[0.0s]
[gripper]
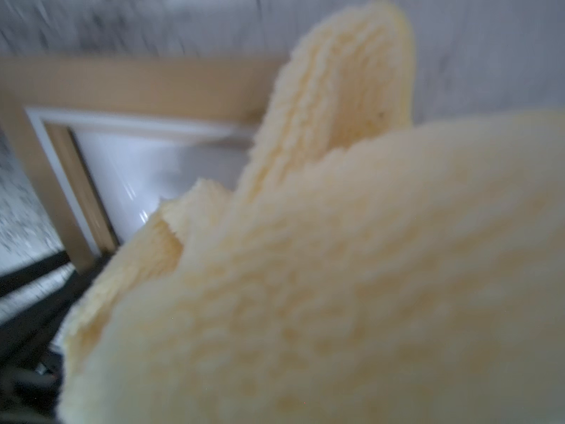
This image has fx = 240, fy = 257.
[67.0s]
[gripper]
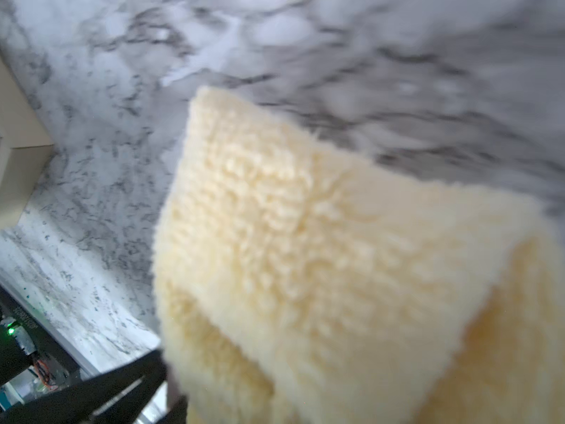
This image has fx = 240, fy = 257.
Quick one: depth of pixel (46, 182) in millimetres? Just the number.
187

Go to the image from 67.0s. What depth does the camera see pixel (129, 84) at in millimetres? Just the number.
117

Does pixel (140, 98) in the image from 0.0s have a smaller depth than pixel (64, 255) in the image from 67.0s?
Yes

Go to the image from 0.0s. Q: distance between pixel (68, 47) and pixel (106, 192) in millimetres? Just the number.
58

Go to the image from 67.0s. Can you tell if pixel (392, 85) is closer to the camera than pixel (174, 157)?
Yes

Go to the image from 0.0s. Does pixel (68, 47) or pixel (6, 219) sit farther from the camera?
pixel (6, 219)

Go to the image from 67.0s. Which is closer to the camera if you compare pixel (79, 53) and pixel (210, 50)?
pixel (210, 50)

